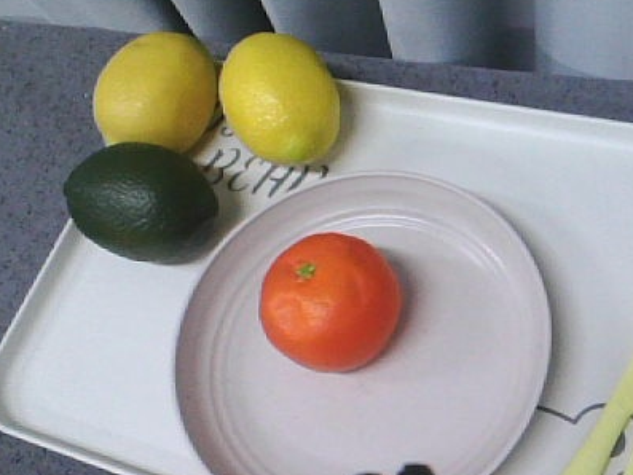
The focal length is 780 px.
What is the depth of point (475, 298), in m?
0.418
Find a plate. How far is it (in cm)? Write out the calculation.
Pixel: (284, 432)
Endpoints: (177, 392), (547, 302)
Apparent span = sqrt((547 - 177)**2 + (392 - 302)**2) = 381 px
Physical span ~ 19.5 cm
Depth = focal length * physical span / apparent span = 780 * 19.5 / 381 = 39.9 cm
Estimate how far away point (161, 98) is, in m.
0.454
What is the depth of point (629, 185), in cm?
42.4
